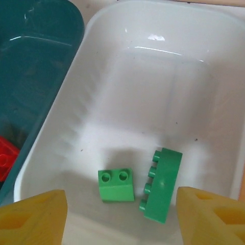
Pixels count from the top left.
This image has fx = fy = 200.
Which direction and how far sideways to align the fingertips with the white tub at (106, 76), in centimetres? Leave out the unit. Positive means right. -1.5
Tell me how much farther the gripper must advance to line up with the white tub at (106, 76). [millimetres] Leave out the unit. 181
